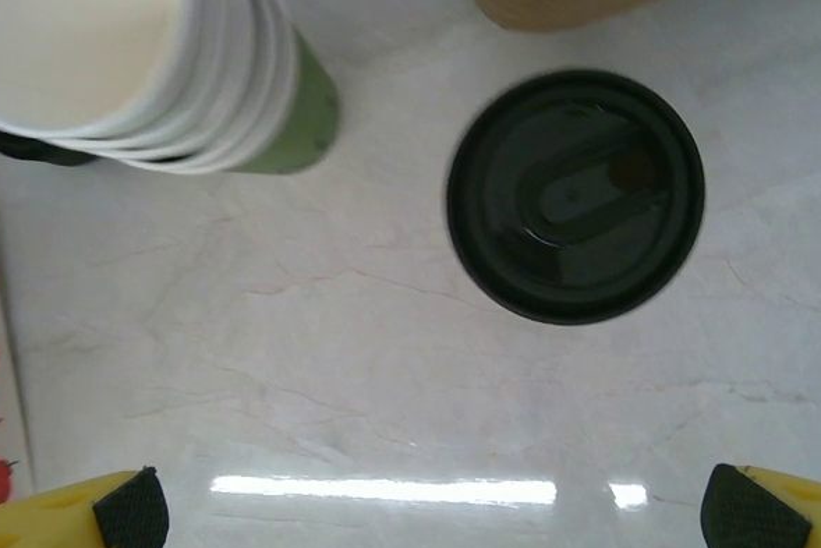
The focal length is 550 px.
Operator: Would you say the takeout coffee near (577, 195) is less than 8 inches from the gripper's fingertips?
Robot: yes
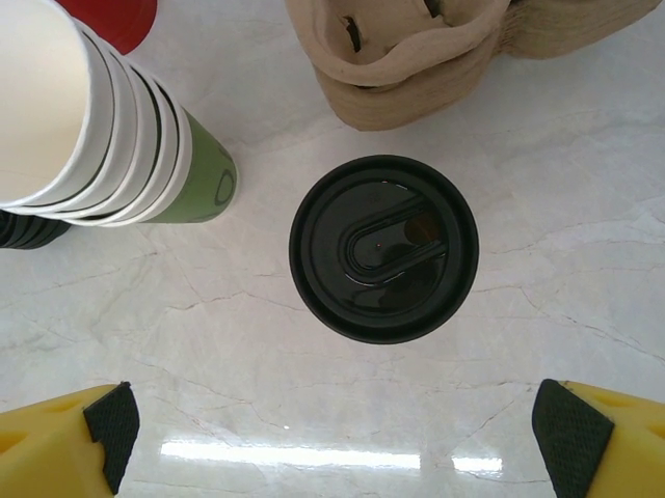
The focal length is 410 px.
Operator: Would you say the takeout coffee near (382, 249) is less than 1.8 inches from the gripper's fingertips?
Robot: no
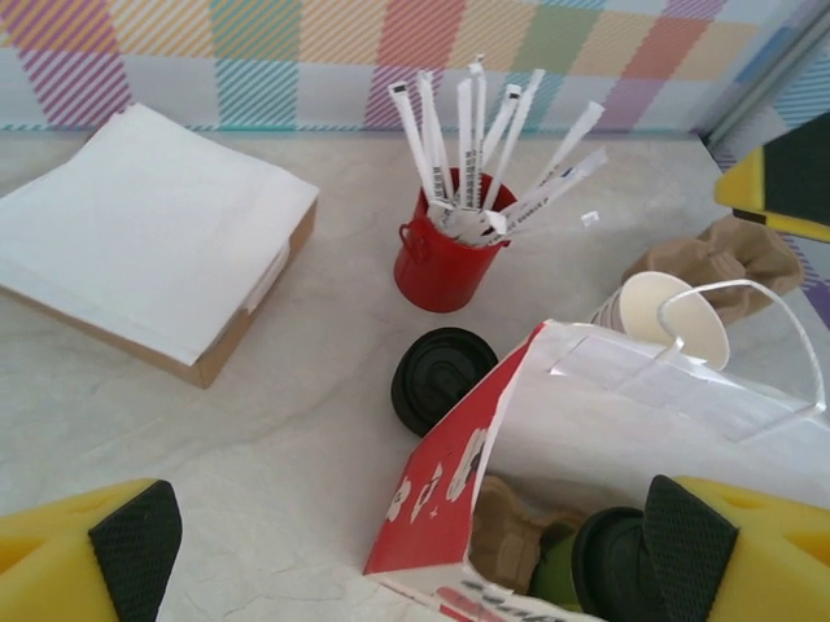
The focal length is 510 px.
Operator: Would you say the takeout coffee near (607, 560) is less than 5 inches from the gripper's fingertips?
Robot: no
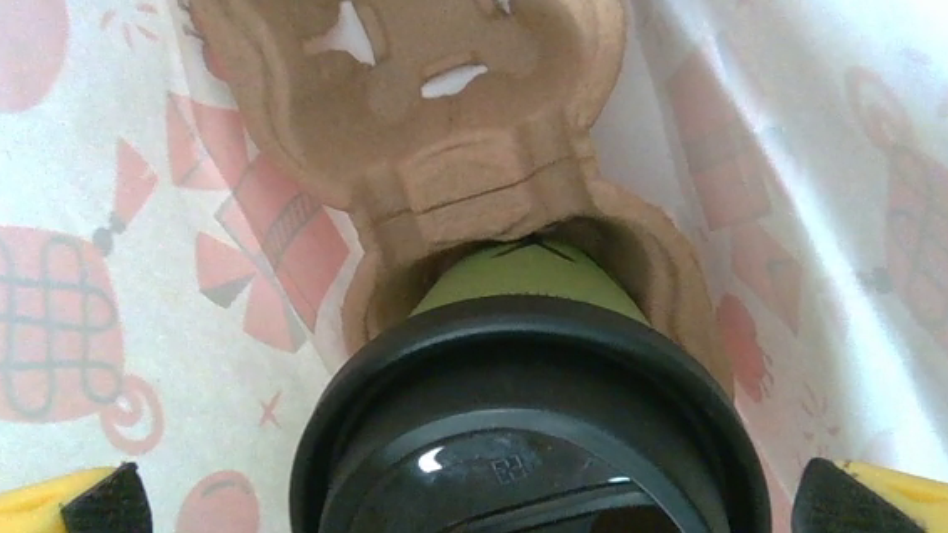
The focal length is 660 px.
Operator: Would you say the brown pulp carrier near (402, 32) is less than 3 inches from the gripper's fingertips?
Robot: no
